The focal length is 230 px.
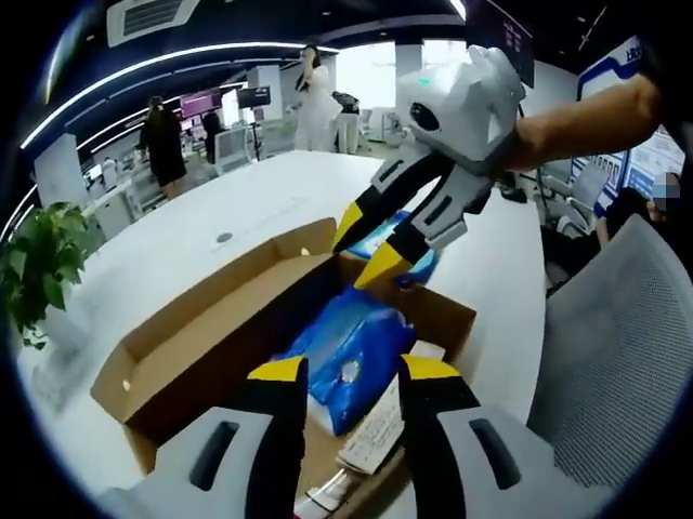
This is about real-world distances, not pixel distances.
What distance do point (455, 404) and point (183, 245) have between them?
57.7 centimetres

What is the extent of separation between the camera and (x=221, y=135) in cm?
190.3

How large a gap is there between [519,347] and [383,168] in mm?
271

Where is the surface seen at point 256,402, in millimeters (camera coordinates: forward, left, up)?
(66, 36, -53)

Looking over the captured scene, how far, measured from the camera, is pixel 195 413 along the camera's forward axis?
131 mm

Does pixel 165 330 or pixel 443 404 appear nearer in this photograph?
pixel 443 404

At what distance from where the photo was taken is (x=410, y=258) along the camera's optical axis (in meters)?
0.16

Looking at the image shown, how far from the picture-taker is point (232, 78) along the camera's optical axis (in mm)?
4479

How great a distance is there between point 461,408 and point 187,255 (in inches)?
20.54

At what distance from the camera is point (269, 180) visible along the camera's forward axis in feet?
2.40

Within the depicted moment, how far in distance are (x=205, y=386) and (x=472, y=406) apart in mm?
196

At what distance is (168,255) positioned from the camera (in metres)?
0.40

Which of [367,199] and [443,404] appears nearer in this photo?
[443,404]

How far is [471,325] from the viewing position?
0.16m

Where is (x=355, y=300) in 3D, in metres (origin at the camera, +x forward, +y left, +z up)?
(0.228, -0.001, -0.043)

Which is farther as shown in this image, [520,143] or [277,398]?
[520,143]

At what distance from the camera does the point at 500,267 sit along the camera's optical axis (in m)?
0.34

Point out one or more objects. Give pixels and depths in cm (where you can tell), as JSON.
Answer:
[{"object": "open cardboard shoe box", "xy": [206, 324]}, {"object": "blue soft pack", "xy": [352, 357], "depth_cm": 17.8}, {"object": "white counter", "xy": [194, 233], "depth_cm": 47.3}]
